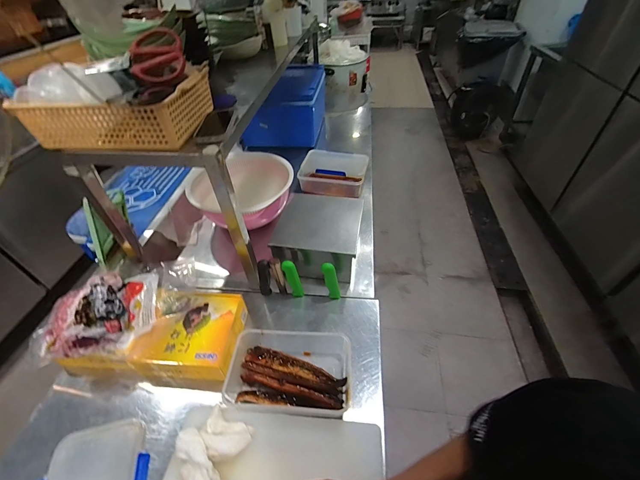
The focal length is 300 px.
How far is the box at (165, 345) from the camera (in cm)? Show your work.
Endpoints: (57, 359), (229, 366)
Physical span ≈ 41.5 cm
Span in pixels = √((229 − 57)² + (366 − 359)²) = 172 px
Distance from the camera = focal length × physical span ÷ span in pixels = 300 × 41.5 ÷ 172 = 72.4 cm
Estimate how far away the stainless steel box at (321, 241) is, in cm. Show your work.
Endpoints: (271, 235), (357, 247)
Physical span ≈ 26.6 cm
Span in pixels = √((357 − 271)² + (247 − 235)²) = 87 px
Distance from the camera = focal length × physical span ÷ span in pixels = 300 × 26.6 ÷ 87 = 91.7 cm
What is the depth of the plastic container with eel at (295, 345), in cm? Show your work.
Endpoints: (227, 373), (350, 373)
Physical span ≈ 27.4 cm
Span in pixels = 350 − 227 = 123 px
Distance from the camera = focal length × physical span ÷ span in pixels = 300 × 27.4 ÷ 123 = 66.8 cm
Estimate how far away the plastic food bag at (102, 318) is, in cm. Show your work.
Endpoints: (38, 366), (157, 274)
Physical span ≈ 34.1 cm
Span in pixels = √((157 − 38)² + (366 − 274)²) = 150 px
Distance from the camera = focal length × physical span ÷ span in pixels = 300 × 34.1 ÷ 150 = 68.2 cm
